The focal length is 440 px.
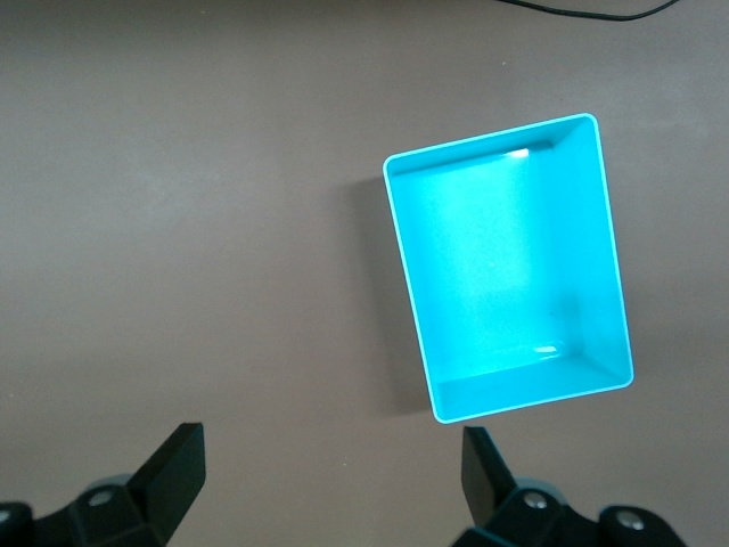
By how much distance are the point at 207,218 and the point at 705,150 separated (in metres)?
0.682

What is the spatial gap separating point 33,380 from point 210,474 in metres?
0.294

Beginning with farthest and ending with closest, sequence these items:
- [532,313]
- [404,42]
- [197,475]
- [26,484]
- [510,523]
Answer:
[26,484]
[532,313]
[404,42]
[197,475]
[510,523]

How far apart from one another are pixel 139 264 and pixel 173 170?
5.60 inches

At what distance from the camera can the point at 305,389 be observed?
25.09 inches

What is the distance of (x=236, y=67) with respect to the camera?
0.586 meters

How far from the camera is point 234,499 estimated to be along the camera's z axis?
0.660 m

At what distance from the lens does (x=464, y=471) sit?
146mm

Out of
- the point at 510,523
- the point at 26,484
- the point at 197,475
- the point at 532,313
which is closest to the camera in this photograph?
the point at 510,523

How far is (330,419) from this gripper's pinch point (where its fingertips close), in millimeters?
504

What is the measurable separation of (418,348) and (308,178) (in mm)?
282

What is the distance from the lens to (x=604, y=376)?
0.552m

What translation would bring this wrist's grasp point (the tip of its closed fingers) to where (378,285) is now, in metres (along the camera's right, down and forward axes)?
(0.027, -0.046, 0.454)

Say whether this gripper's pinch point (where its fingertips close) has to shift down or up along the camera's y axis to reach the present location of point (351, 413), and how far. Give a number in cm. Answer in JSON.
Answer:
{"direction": "down", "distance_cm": 14.1}

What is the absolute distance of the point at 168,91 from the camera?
23.28 inches

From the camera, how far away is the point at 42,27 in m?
0.585

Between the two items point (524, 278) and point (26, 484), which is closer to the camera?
point (524, 278)

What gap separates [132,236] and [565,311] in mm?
617

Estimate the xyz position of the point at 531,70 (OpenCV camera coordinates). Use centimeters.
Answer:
(21.7, -27.2, 58.0)

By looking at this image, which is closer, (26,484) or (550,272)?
(550,272)

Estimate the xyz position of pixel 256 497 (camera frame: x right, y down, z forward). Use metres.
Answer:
(-0.166, 0.334, 0.659)

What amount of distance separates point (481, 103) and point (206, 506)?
706mm

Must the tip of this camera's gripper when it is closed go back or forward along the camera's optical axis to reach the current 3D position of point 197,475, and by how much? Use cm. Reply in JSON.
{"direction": "back", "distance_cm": 1.9}

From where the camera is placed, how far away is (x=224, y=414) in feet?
2.112

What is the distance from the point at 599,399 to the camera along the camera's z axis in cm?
63.0

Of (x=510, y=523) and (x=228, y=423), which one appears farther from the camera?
(x=228, y=423)

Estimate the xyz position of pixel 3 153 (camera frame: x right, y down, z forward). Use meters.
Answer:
(-0.503, -0.169, 0.604)
